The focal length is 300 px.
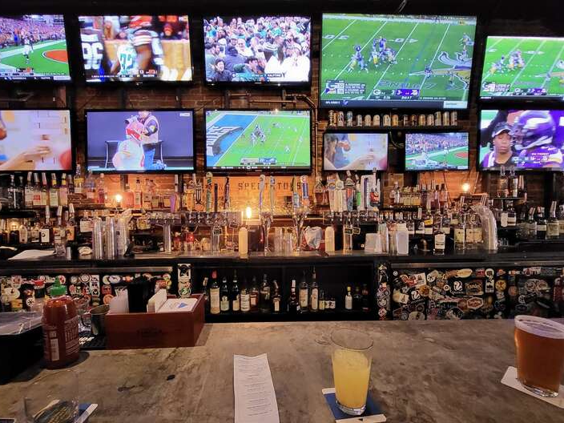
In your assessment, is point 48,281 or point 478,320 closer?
point 478,320

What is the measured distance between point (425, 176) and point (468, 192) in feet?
2.05

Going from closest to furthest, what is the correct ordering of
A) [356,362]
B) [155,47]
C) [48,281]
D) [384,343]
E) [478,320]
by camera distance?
[356,362], [384,343], [478,320], [48,281], [155,47]

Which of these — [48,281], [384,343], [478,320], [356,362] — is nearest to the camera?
[356,362]

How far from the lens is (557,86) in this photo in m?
3.86

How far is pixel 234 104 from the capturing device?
3777 millimetres

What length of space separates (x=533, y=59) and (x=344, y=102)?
2.38 meters

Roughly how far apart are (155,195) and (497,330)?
11.2 ft

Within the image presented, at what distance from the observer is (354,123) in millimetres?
3697

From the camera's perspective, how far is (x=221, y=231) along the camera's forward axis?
11.5 feet

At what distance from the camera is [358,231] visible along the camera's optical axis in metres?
3.46

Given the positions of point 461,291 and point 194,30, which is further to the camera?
point 194,30

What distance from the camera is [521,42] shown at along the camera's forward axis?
12.3 feet

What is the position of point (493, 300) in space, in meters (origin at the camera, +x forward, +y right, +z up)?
(3.08, 2.11, -0.89)

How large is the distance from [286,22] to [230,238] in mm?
2559

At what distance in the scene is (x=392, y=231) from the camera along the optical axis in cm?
318

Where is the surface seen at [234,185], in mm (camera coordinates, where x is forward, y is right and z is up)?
(3767, -614, 332)

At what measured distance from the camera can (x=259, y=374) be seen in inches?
41.3

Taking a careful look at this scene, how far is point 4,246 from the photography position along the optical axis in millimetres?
3133

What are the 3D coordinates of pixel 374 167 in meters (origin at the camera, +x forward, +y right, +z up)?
(3.68, 1.12, 0.54)

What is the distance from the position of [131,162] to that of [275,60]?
2037 millimetres

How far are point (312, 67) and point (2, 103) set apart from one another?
392cm

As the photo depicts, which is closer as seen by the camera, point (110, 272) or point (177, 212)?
point (110, 272)
